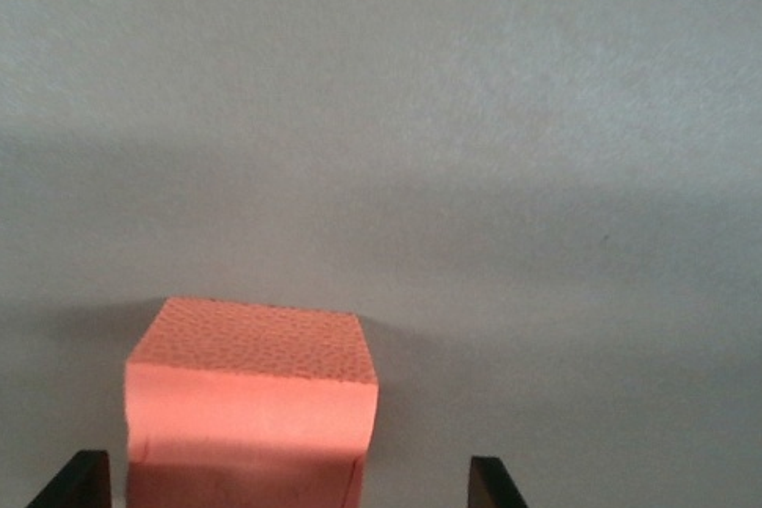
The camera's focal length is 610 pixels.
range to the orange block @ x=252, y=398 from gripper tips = 0.045 meters
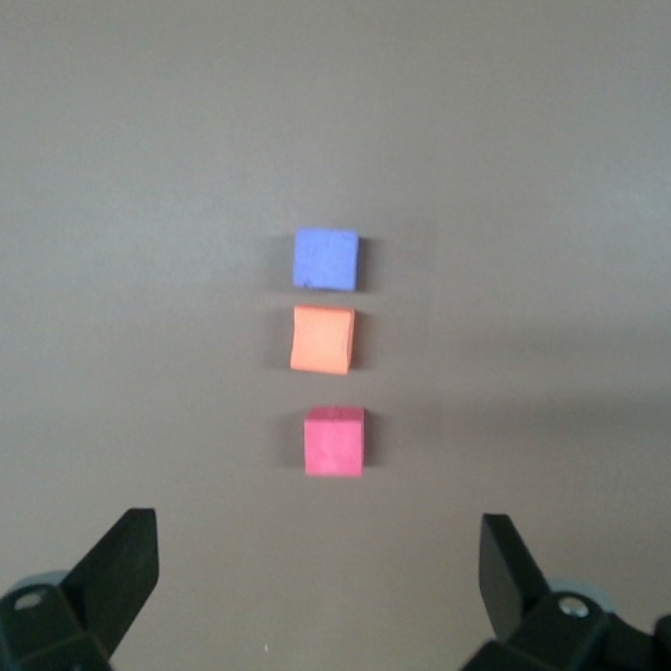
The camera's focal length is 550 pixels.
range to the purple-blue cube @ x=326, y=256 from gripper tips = 0.415 meters
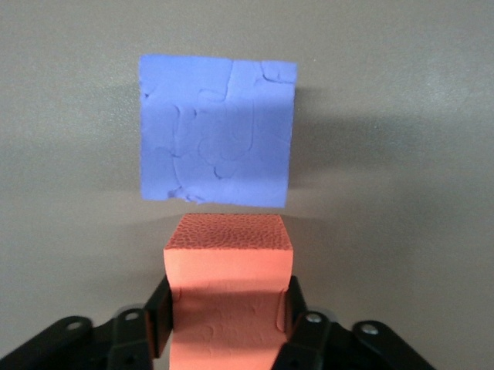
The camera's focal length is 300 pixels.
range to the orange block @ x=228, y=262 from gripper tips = 0.044 meters
